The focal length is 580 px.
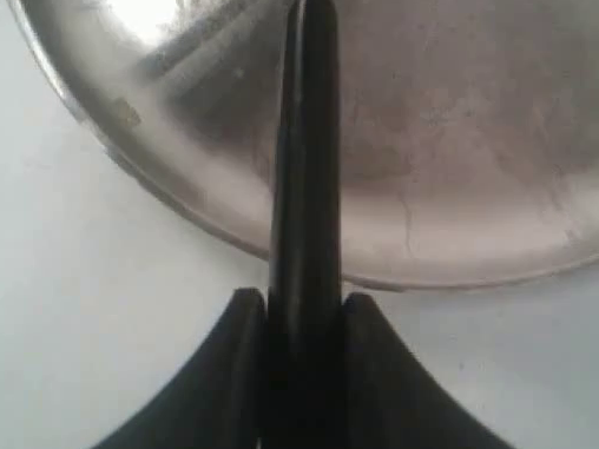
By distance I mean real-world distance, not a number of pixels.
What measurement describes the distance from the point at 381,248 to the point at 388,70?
0.06m

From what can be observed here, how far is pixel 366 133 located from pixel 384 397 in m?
0.12

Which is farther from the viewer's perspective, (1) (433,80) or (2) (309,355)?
(1) (433,80)

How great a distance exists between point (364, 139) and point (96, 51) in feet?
0.28

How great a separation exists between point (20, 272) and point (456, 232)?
0.15m

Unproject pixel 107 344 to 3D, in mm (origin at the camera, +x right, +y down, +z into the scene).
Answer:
(-65, 41, 200)

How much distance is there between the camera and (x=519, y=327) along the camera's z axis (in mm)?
189

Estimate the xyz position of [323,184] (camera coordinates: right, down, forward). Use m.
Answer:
(0.005, -0.009, 0.123)

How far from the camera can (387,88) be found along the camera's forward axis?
184 mm

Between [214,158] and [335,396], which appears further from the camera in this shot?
[214,158]

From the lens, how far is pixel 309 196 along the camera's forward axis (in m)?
0.12

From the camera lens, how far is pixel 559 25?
0.18 meters

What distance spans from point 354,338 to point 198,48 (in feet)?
0.36

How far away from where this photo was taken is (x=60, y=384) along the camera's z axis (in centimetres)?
20.1

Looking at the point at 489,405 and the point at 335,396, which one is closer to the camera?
the point at 335,396

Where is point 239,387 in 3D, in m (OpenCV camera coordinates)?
(-0.009, 0.024, 0.086)

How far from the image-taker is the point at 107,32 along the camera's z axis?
0.18 metres

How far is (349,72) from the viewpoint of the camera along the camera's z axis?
0.18m

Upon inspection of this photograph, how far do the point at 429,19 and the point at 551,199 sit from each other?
0.225 ft

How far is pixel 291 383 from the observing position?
109 millimetres

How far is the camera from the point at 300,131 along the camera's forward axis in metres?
0.13
